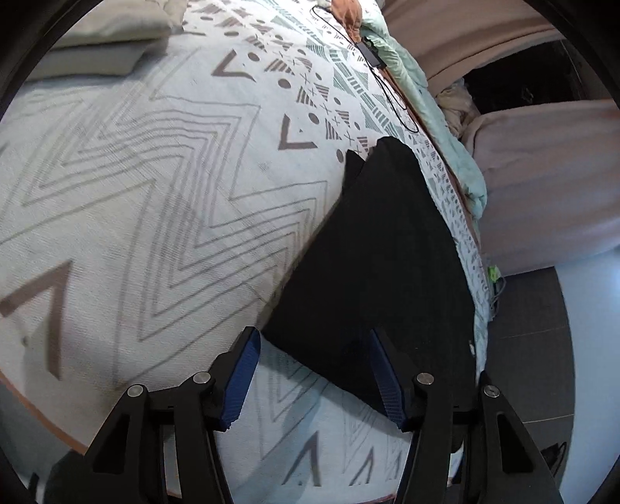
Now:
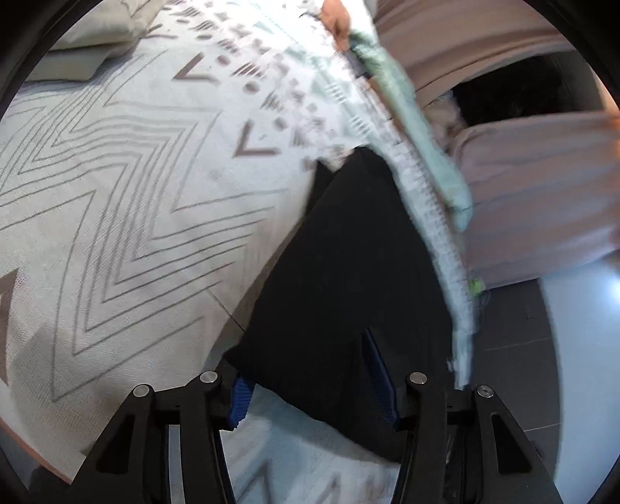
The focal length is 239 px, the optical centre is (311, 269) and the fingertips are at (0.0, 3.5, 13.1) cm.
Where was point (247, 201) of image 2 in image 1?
[293, 192]
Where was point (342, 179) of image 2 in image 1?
[368, 169]
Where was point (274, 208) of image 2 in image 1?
[316, 198]
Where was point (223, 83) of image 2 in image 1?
[258, 79]
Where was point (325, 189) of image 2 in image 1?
[355, 179]
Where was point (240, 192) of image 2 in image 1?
[287, 183]
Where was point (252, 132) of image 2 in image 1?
[290, 126]
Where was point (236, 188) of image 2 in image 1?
[283, 179]
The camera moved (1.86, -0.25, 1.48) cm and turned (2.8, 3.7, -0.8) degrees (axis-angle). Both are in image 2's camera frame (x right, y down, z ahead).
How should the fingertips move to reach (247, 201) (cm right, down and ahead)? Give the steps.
In image 1: (293, 192)
Lens distortion: too large to triangulate
Depth ≈ 14.0 cm
Right of the camera ≈ -4.0 cm
Down from the camera ≈ -4.2 cm
Offset = (right, down, depth) − fingertips = (-4.0, -4.2, 14.0) − (0.0, 3.5, 13.1) = (-4.0, -7.7, 0.9) cm
Between the fingers? no
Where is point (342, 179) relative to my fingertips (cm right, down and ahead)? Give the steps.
In image 1: (368, 169)
Lens distortion: too large to triangulate
Depth ≈ 21.2 cm
Right of the camera ≈ 2.9 cm
Down from the camera ≈ -8.5 cm
Offset = (right, down, depth) − fingertips = (2.9, -8.5, 21.2) − (0.0, 3.5, 13.1) = (2.9, -12.0, 8.1) cm
Between the fingers? no
